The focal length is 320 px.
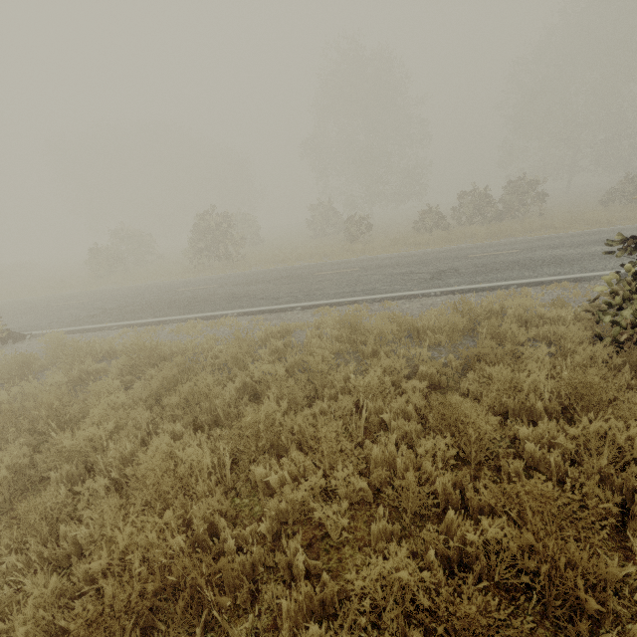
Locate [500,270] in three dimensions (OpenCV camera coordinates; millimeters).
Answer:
(5507, -1464, 9656)

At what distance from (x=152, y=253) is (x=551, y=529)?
29.4 meters

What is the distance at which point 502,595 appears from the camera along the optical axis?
7.86 ft

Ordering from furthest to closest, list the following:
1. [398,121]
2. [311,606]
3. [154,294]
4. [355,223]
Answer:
[398,121], [355,223], [154,294], [311,606]

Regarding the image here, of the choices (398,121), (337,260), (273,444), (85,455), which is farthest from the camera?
(398,121)

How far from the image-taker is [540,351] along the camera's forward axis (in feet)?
15.6

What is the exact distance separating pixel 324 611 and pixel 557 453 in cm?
262

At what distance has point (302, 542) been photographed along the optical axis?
2.98 m

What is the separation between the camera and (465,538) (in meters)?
2.58

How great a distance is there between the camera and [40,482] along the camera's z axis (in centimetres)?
423

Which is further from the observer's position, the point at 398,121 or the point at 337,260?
the point at 398,121

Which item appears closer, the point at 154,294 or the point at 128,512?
the point at 128,512

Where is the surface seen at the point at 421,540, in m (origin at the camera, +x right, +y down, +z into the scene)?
(0.92, 1.98, 2.84)

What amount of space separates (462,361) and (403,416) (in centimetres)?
164

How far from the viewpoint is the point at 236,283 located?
42.9 ft

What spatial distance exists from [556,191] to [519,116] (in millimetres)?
17535

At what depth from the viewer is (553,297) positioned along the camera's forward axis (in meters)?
7.57

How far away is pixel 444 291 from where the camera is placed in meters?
8.73

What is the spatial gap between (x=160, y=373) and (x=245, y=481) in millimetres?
2471

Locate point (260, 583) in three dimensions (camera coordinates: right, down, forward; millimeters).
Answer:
(-493, 2246, 2697)

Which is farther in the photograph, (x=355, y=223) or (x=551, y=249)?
(x=355, y=223)

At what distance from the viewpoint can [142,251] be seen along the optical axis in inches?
1029
